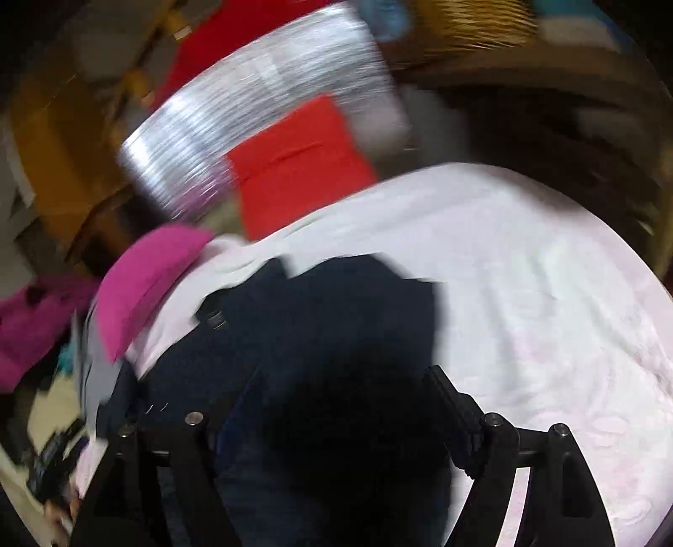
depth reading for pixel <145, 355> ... 20.2 in.
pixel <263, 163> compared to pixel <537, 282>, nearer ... Pixel <537, 282>.
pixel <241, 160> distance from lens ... 27.4 in.
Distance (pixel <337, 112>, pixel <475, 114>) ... 19.0 in.
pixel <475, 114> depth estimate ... 24.9 in.
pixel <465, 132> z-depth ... 27.4 in.
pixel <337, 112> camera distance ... 24.9 in.
